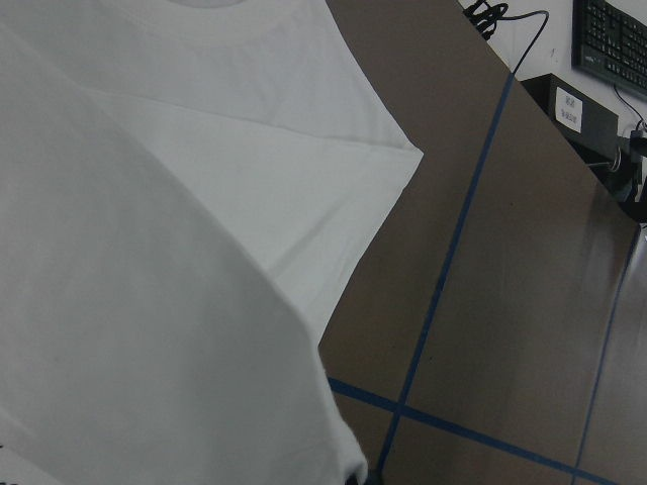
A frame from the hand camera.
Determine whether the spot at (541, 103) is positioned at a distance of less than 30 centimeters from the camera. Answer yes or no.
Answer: no
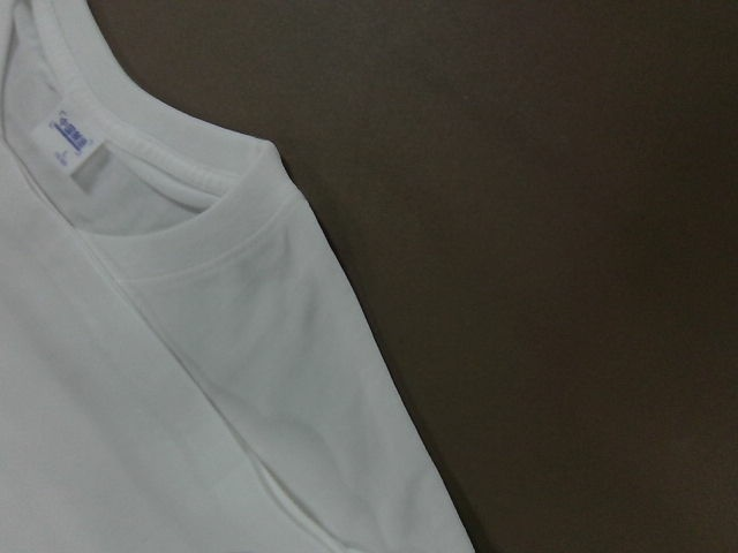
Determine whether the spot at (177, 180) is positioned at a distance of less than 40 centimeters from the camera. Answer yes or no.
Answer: yes
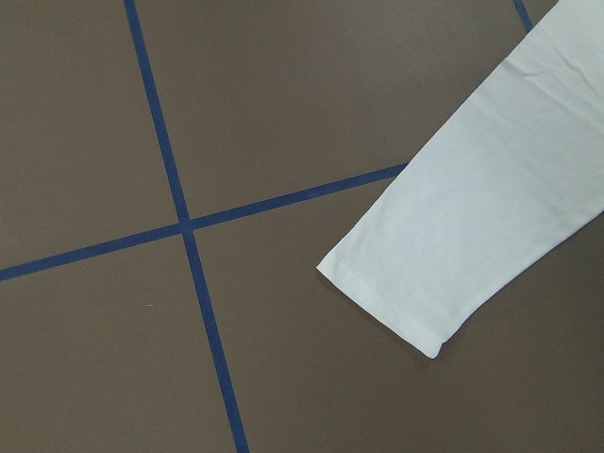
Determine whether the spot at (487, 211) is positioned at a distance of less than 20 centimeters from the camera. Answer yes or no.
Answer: no
